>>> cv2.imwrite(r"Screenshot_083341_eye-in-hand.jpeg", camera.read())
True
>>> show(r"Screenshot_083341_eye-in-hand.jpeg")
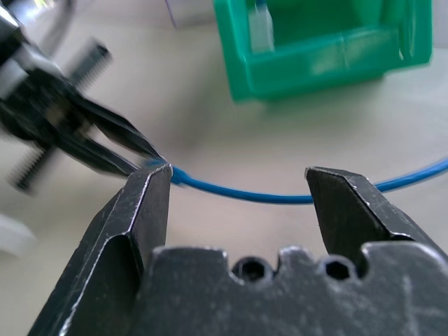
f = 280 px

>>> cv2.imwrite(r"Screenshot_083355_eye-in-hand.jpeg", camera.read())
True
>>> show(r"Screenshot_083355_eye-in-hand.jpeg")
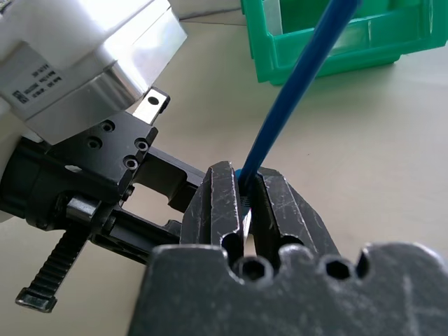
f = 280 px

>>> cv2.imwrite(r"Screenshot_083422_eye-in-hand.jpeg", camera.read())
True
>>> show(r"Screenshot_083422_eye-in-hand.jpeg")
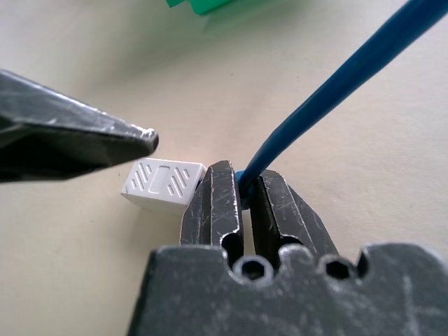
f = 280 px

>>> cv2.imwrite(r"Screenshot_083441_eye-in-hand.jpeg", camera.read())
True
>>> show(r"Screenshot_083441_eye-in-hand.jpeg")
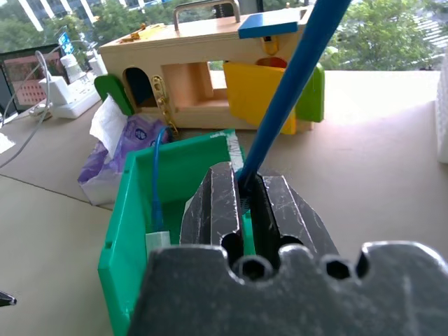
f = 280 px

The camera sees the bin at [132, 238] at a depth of 25.3 cm.
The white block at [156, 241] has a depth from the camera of 28.0 cm.
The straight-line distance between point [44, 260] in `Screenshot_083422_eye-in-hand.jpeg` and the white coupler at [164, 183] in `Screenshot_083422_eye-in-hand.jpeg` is 9.9 cm.
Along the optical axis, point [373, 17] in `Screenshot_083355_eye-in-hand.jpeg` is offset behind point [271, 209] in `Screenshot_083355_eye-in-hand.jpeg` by 11.5 cm.
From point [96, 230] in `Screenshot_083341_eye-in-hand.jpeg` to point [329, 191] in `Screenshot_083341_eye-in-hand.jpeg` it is 6.6 cm.
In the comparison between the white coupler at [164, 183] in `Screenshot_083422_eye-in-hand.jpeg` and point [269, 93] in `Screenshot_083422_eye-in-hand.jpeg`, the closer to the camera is the white coupler at [164, 183] in `Screenshot_083422_eye-in-hand.jpeg`.
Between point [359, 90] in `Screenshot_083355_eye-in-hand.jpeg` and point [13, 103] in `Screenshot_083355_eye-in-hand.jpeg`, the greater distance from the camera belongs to point [359, 90] in `Screenshot_083355_eye-in-hand.jpeg`.
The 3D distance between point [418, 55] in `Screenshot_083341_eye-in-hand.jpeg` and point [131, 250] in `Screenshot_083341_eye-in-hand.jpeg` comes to 20.7 cm.
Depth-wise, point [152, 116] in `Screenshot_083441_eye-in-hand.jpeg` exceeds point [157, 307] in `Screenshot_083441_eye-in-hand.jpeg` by 43.6 cm.
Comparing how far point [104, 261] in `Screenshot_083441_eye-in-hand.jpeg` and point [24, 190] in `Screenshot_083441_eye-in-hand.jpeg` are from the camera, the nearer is point [104, 261] in `Screenshot_083441_eye-in-hand.jpeg`.
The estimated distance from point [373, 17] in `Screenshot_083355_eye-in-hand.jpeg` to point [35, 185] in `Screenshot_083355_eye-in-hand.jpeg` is 22.3 cm.
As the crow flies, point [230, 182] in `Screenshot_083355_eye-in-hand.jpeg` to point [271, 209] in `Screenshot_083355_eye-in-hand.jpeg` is 1.6 cm.
